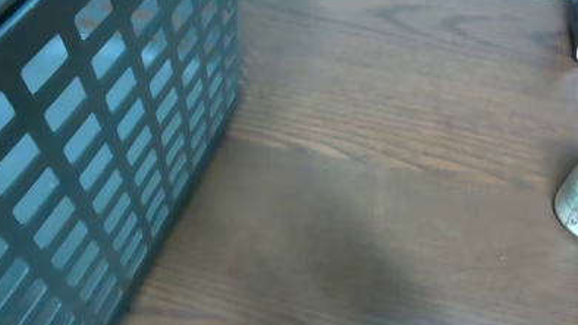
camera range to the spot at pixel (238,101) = 52 centimeters
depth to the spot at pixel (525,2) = 63 centimeters
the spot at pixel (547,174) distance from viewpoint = 45 centimeters
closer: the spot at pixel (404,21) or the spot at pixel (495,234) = the spot at pixel (495,234)
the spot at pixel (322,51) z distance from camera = 57 centimeters
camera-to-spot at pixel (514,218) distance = 42 centimeters
